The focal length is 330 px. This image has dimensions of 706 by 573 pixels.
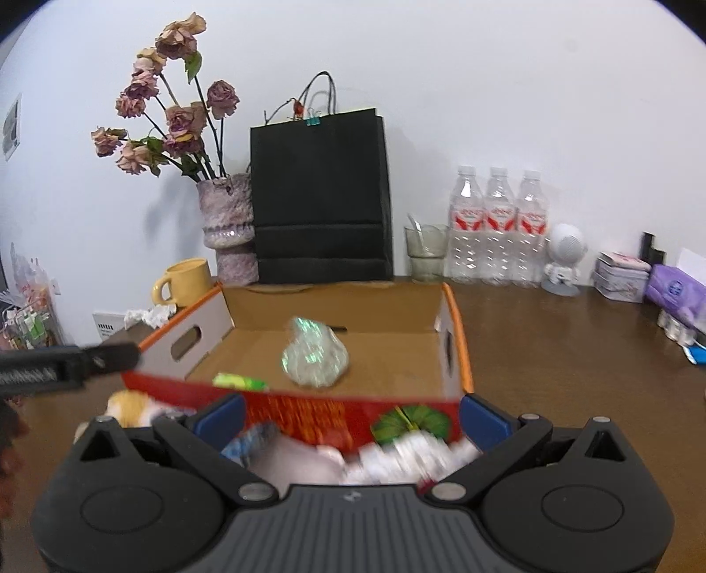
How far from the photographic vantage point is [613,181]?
470 mm

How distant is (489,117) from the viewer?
0.502m

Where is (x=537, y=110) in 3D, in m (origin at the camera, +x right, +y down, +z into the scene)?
(0.353, -0.400, 0.464)

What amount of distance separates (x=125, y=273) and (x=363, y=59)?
0.973 m

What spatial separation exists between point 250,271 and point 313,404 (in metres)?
0.514

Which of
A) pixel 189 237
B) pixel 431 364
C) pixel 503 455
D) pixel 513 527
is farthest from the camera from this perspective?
pixel 189 237

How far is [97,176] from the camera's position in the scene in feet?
2.578

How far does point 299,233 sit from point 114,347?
459mm

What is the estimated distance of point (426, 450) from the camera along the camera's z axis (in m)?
0.196

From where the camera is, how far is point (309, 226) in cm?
57.4

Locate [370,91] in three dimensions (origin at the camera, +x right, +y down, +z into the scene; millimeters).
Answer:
(33, -449, 535)

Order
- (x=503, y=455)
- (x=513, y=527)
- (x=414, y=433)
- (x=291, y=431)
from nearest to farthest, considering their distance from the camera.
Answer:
(x=513, y=527)
(x=503, y=455)
(x=414, y=433)
(x=291, y=431)

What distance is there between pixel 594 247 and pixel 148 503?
76.1 cm

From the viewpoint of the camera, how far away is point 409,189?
61.1cm

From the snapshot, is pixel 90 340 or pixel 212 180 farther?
pixel 90 340

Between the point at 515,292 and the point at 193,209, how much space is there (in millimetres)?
784

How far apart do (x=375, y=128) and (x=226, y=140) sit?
1.293ft

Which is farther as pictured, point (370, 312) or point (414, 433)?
point (370, 312)

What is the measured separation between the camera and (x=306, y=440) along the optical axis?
255 millimetres

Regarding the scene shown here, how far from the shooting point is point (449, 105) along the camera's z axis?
1.680ft

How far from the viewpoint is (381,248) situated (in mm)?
555

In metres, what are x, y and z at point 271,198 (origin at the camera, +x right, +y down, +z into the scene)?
(-0.154, -0.223, 0.570)
